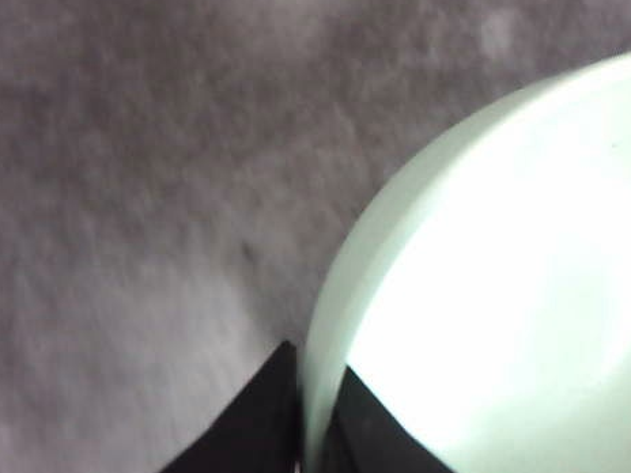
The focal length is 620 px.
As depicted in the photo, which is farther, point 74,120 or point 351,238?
point 74,120

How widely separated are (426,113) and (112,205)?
80 mm

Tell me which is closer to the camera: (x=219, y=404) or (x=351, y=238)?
(x=351, y=238)

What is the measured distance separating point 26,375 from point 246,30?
9.3 centimetres

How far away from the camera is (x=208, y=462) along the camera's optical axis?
80 millimetres

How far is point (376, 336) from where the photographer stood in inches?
5.75

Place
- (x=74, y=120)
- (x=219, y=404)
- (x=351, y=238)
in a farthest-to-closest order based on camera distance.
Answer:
(x=219, y=404) → (x=74, y=120) → (x=351, y=238)

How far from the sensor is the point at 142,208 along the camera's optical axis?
14.1cm

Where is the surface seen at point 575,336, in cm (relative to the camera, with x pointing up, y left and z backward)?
(-2.6, -6.8, -16.5)

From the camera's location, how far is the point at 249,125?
5.71 inches

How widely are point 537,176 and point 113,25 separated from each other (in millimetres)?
103

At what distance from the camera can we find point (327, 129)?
151 millimetres

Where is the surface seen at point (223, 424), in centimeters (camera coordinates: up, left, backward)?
(-2.7, 1.3, -9.1)

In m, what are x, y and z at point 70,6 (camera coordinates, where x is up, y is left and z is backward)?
(0.049, 0.053, -0.130)

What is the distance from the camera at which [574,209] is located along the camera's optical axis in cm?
15.3

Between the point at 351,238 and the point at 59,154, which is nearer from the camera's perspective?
the point at 351,238

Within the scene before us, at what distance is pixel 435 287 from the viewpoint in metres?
0.153

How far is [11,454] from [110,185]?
0.214 ft

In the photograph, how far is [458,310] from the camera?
157 millimetres

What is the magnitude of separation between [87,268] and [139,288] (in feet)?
0.041

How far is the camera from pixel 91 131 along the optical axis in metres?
0.136

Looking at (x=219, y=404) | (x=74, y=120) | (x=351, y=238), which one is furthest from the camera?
(x=219, y=404)
